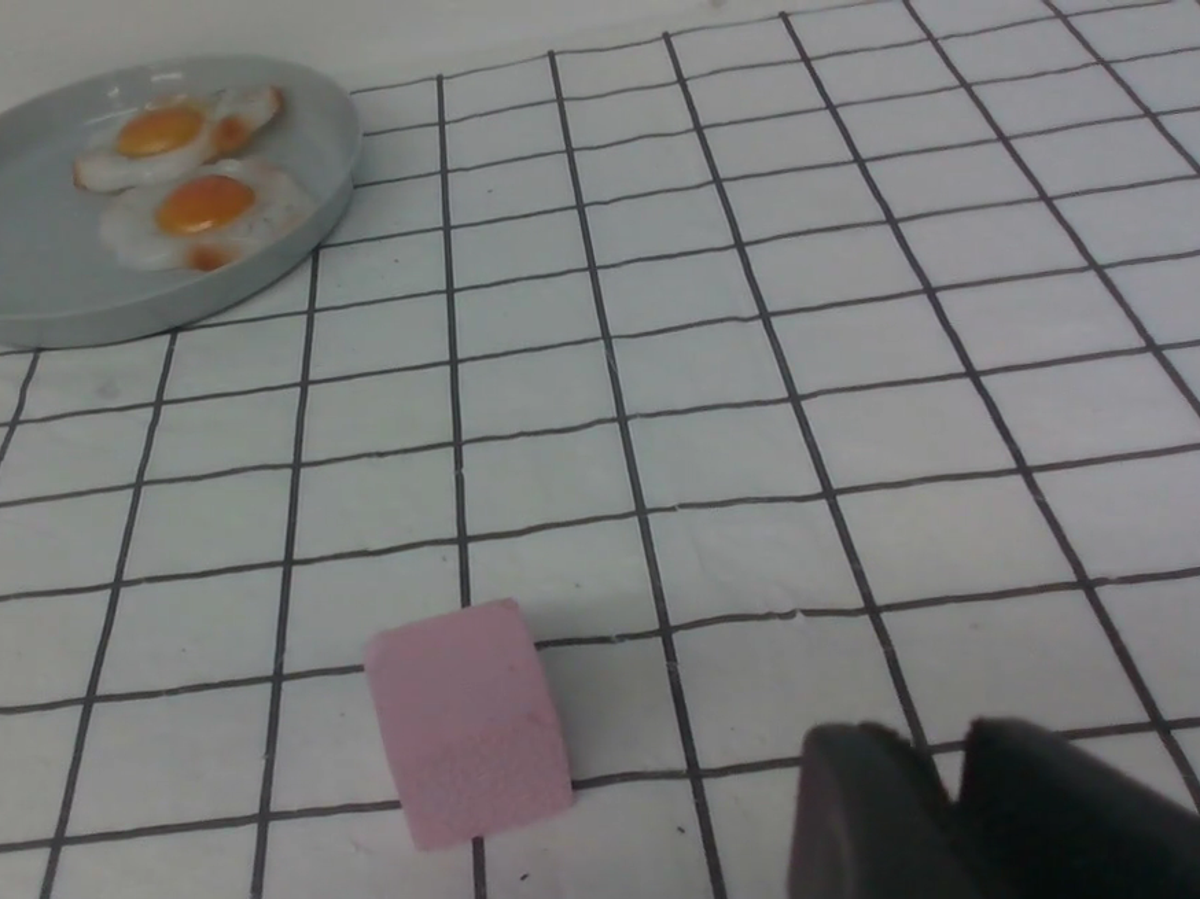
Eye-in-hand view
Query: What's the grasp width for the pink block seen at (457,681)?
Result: 34 mm
